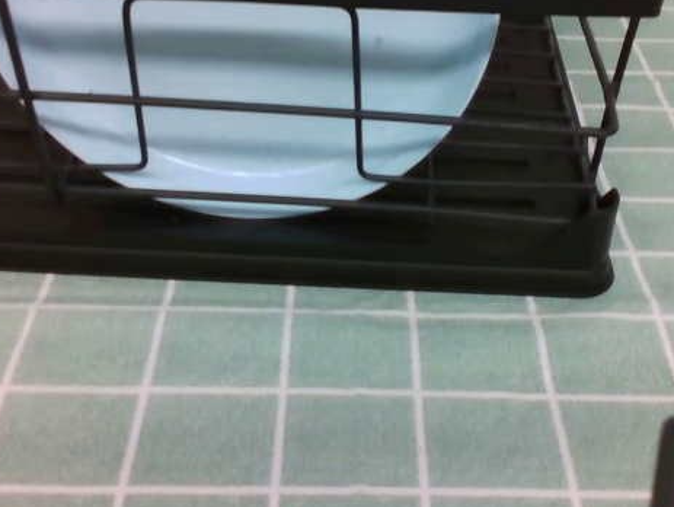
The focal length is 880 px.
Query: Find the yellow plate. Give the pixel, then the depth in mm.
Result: no yellow plate in view
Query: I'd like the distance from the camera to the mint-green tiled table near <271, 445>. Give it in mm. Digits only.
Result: 317
